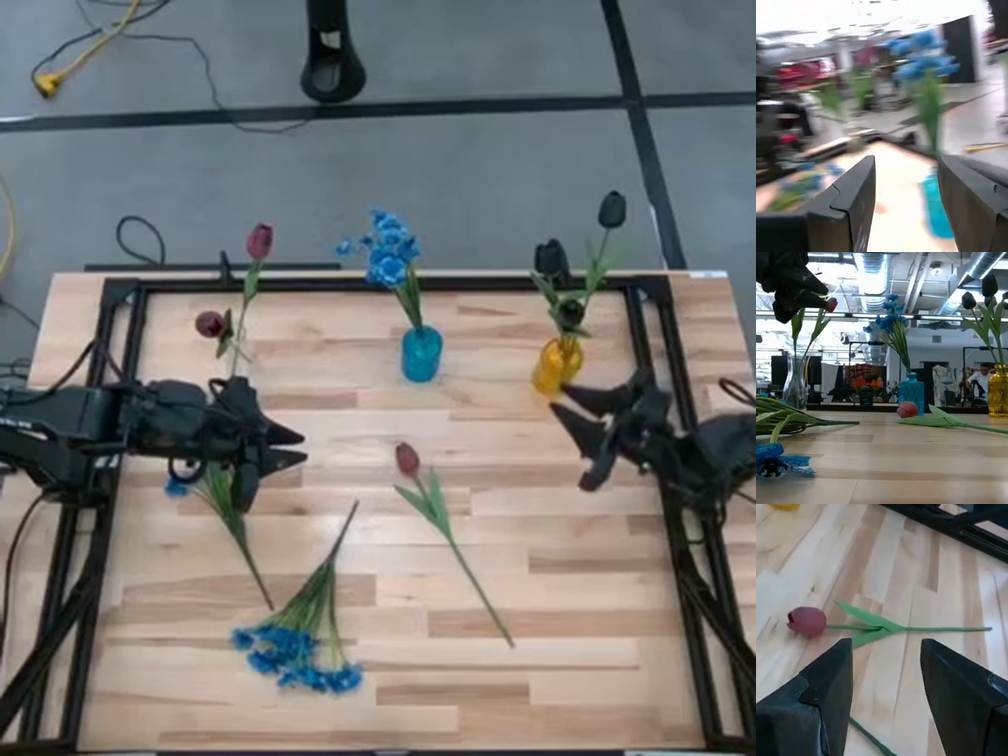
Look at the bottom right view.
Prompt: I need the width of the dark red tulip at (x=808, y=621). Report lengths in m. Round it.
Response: Roughly 0.04 meters.

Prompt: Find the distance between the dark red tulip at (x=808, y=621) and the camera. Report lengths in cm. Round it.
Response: Maybe 32 centimeters.

